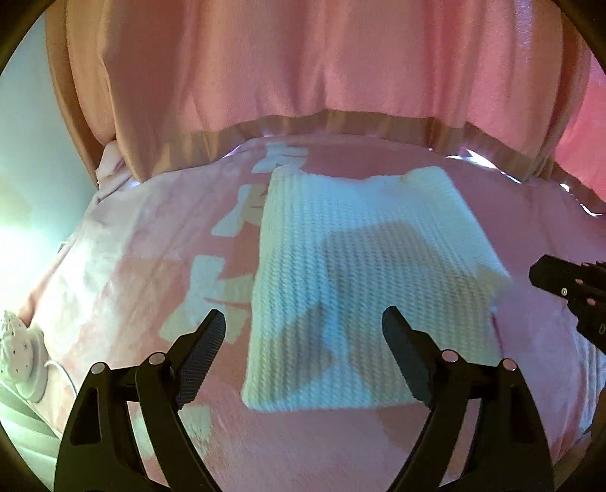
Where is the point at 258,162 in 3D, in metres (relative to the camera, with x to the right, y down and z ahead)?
(-0.083, -0.155, 0.403)

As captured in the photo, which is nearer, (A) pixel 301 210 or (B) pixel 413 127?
(A) pixel 301 210

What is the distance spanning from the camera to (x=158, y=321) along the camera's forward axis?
0.22 metres

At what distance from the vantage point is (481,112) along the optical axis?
0.988 ft

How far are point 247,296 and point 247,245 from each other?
0.07 m

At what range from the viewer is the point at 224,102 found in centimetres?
32.4

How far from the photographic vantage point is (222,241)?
29.0cm

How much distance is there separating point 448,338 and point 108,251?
0.47m

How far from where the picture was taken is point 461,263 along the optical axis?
17.1 cm

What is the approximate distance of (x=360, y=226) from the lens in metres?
0.20

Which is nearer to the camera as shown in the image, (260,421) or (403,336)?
(403,336)

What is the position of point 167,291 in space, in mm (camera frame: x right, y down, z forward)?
(-165, 54, 242)

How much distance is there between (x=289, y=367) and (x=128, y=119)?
41.1 centimetres

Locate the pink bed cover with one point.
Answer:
(125, 273)

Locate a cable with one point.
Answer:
(59,367)

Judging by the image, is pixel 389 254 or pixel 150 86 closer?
pixel 389 254

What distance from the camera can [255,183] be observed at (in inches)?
14.32

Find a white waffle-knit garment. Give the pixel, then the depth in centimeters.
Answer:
(360, 273), 17.1 centimeters

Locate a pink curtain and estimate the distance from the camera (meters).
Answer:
(303, 68), 0.300 meters

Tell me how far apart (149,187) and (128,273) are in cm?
20.2

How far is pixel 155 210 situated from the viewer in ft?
1.11
